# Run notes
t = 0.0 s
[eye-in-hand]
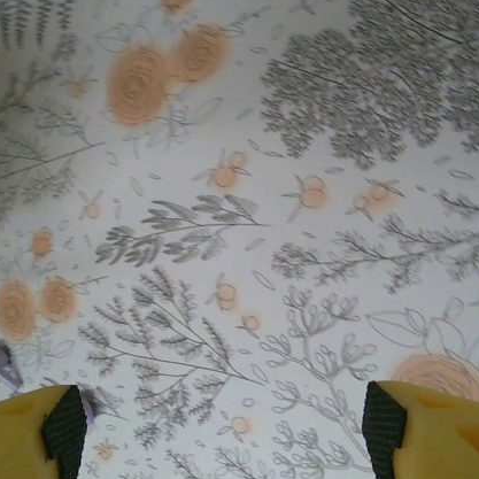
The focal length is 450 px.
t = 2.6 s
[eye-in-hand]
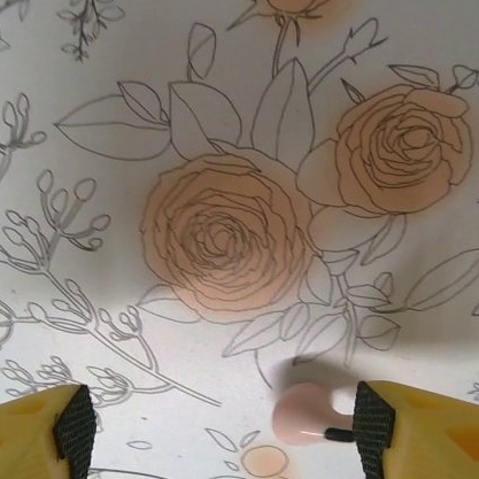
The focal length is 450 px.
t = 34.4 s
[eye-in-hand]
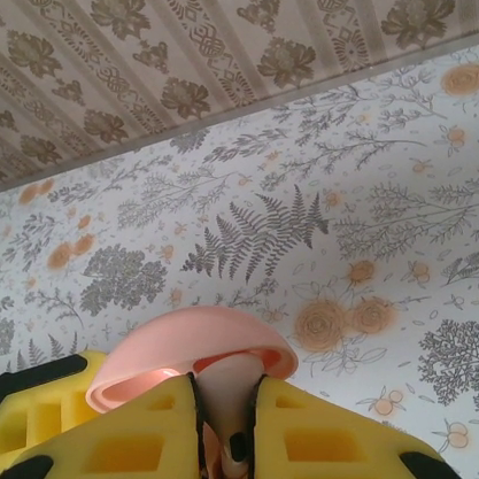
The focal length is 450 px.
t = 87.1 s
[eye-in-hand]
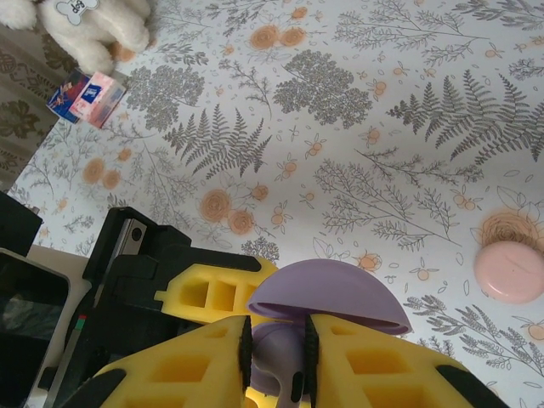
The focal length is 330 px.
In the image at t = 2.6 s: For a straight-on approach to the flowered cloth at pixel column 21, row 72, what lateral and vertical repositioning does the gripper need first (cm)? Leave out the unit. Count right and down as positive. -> -4.4, -6.2
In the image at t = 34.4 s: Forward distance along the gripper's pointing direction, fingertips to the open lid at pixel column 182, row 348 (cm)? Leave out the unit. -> 0.5
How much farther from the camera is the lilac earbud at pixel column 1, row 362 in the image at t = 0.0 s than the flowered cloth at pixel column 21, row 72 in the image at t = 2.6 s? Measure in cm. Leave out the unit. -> 20.6
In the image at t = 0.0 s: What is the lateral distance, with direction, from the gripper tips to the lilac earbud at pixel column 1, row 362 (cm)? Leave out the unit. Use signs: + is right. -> -14.7
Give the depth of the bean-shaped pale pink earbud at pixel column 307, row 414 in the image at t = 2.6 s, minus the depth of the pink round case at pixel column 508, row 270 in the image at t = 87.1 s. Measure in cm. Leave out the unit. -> -14.9
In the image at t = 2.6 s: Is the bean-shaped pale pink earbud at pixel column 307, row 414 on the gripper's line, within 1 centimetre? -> No.
